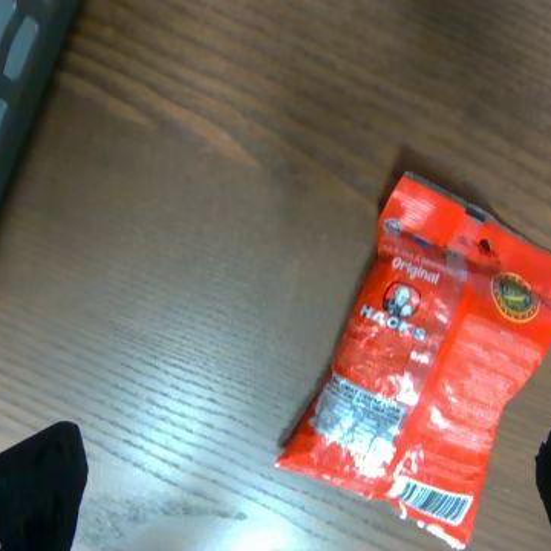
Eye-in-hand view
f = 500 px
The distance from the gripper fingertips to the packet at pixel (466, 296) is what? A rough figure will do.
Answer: about 7 inches
